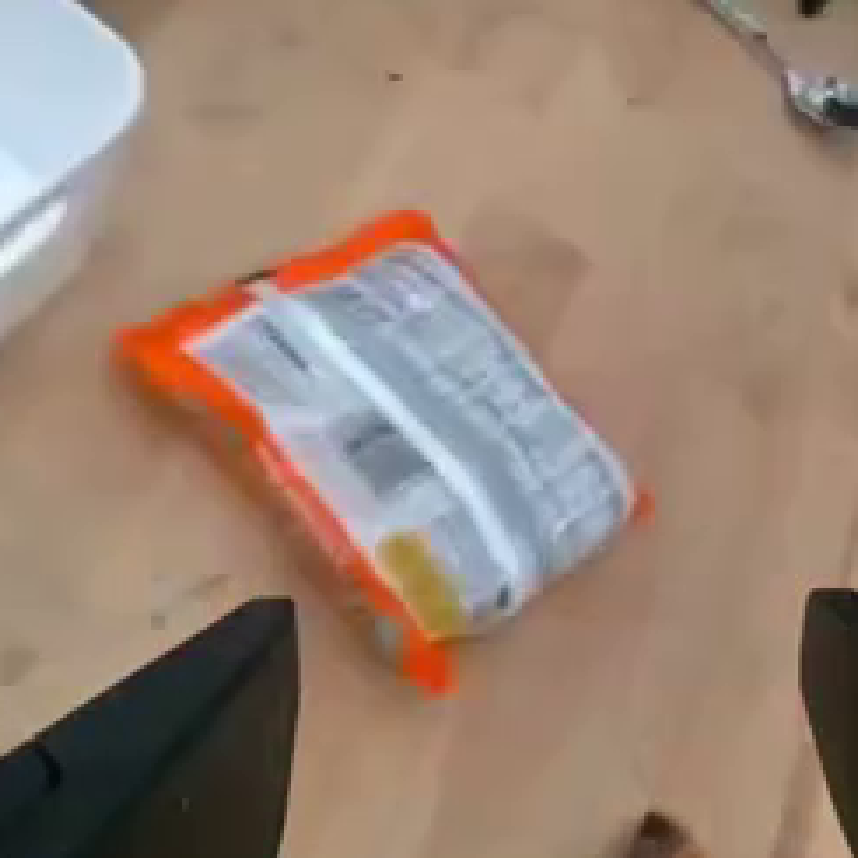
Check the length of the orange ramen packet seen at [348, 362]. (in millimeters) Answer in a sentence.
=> In real life, the orange ramen packet seen at [348, 362] is about 138 millimeters long.
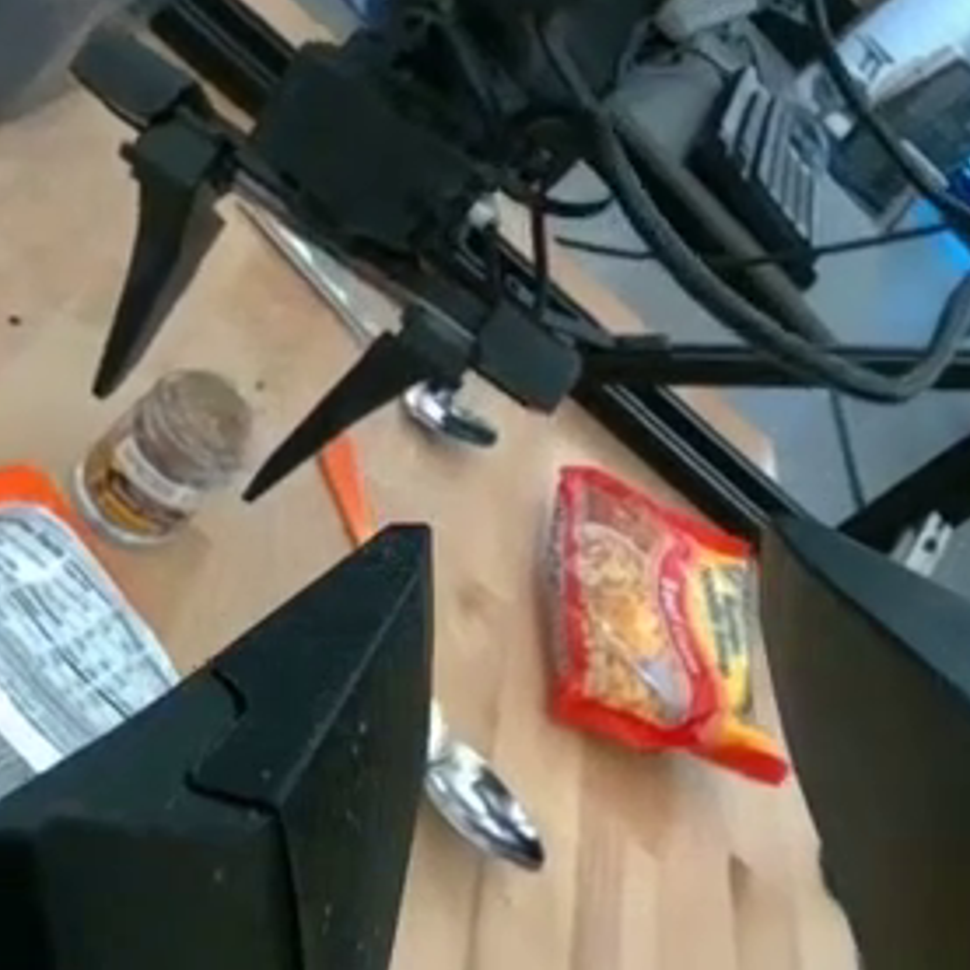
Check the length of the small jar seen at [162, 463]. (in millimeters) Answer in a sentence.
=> In real life, the small jar seen at [162, 463] is about 62 millimeters long.
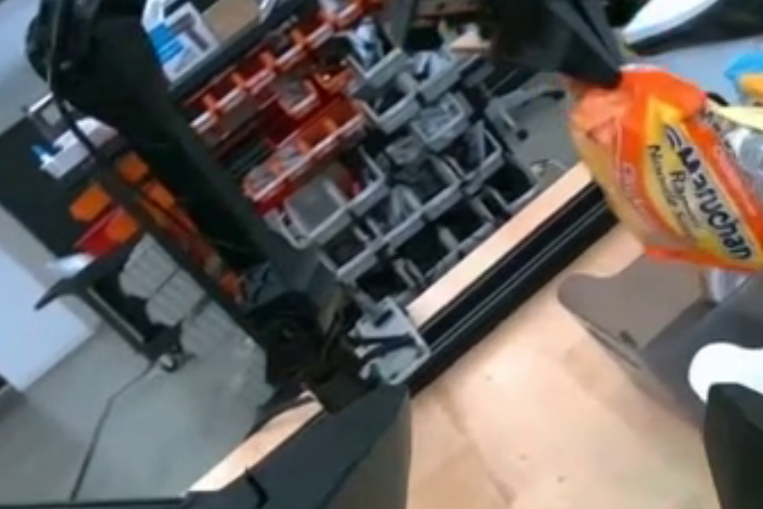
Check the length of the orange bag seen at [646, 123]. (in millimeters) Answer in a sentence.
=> In real life, the orange bag seen at [646, 123] is about 115 millimeters long.
